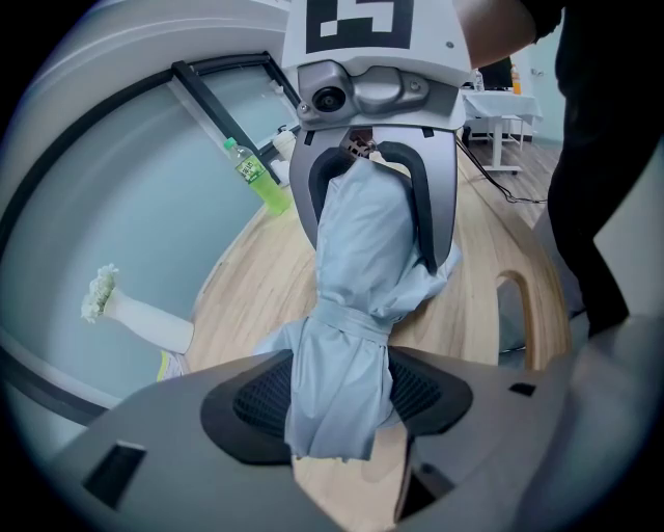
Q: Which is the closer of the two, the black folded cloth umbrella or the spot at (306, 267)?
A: No black folded cloth umbrella in view
